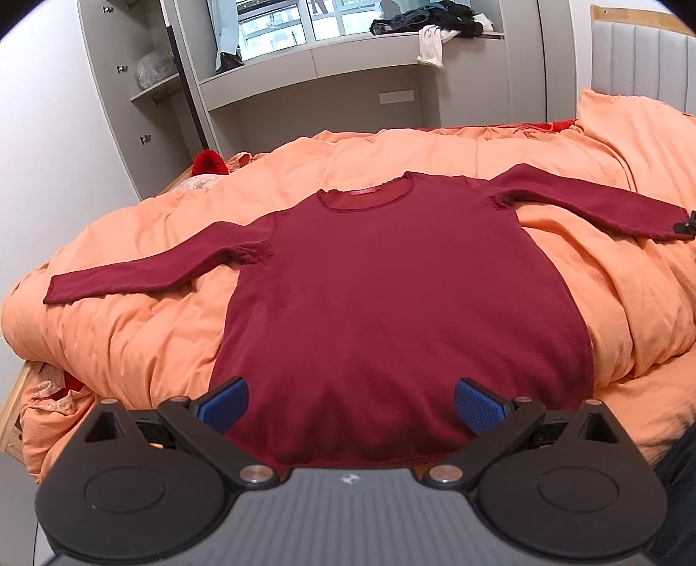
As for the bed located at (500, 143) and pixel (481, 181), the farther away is the bed located at (500, 143).
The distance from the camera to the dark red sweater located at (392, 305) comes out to 0.309 meters.
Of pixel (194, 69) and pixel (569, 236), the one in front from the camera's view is pixel (569, 236).
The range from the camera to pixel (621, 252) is 0.324 meters.
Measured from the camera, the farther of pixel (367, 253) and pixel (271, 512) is pixel (367, 253).
